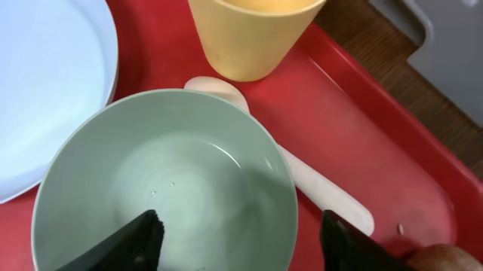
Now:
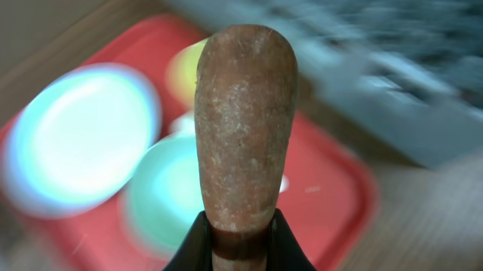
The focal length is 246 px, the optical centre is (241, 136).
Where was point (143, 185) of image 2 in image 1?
[95, 176]
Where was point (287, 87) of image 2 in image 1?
moved
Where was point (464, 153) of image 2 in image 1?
out of view
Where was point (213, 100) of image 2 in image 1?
moved
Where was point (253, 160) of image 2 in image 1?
moved
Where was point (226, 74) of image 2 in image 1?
moved
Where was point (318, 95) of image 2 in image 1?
[412, 60]
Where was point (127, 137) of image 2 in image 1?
[78, 77]
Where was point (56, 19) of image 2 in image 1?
out of view
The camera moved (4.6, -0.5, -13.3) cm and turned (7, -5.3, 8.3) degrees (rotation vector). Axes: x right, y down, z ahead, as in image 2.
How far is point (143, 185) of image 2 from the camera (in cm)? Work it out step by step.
In image 1: (95, 176)
Lens distortion: small
With the camera's turn undone = (95, 176) rotated by (-7, 5.3, -8.3) degrees = (129, 224)
Shift in y = 224 - 185 = 39 px
Pixels from centre = 224 - 136 = 88 px
Depth = (focal length * move down - pixels from centre * move ahead) / shift = (246 * (-0.5) - 88 * (-13.3)) / 39 = (-123 - (-1170.4)) / 39 = 1047.4 / 39 = 26.9 cm
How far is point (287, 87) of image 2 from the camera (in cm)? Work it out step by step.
In image 1: it moved, so can't triangulate
Estimated depth: about 7.9 cm
